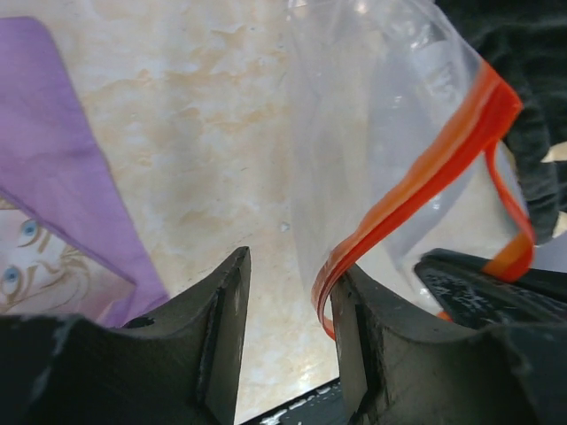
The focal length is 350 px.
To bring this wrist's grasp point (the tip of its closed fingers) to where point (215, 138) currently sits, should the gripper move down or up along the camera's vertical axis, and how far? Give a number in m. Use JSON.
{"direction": "up", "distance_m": 0.071}

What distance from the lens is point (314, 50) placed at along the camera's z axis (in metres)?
0.285

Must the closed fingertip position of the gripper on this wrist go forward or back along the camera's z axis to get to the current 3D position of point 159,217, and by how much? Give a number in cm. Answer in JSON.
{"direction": "forward", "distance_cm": 7.6}

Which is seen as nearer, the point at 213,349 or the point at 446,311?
the point at 213,349

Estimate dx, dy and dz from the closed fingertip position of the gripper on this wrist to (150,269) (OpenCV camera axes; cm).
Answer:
(-9.0, 1.8, 7.4)

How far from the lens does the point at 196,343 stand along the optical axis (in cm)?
6.7

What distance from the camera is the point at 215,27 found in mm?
232

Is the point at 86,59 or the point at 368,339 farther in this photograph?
the point at 86,59

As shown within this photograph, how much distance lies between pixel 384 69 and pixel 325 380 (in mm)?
310

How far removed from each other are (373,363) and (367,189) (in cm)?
28.1

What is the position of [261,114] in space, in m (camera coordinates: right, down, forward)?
(-0.020, -0.075, 0.263)

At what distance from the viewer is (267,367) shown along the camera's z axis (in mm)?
296

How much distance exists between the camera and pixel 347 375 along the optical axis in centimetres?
10.2

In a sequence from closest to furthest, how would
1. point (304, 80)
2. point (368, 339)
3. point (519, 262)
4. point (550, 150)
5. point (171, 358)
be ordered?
point (171, 358), point (368, 339), point (519, 262), point (304, 80), point (550, 150)

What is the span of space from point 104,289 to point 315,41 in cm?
24.3

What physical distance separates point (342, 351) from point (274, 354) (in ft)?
0.674

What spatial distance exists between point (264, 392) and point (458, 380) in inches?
11.55

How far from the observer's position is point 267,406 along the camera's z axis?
11.89 inches

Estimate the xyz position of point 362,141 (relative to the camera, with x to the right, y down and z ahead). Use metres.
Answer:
(0.071, -0.068, 0.327)

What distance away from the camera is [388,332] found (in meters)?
0.065

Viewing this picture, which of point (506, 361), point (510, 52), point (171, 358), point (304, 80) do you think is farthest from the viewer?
point (510, 52)

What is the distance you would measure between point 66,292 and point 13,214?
50 mm

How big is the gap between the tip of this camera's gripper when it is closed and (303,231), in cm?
15.4

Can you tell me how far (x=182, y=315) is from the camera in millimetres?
79

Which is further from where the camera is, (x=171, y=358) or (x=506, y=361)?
(x=171, y=358)

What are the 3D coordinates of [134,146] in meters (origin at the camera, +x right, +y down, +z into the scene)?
(-0.094, -0.041, 0.211)

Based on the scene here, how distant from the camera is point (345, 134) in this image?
0.315m
